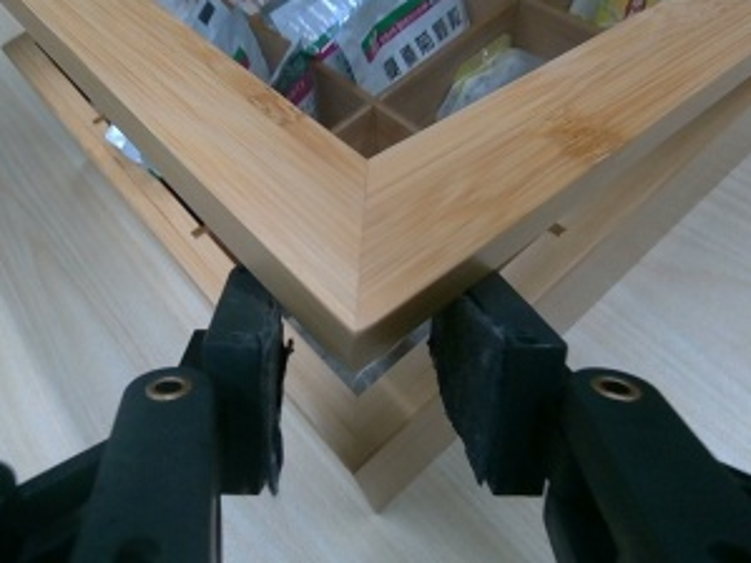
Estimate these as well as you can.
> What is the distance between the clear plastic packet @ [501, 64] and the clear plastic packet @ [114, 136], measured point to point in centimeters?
roughly 14 centimeters
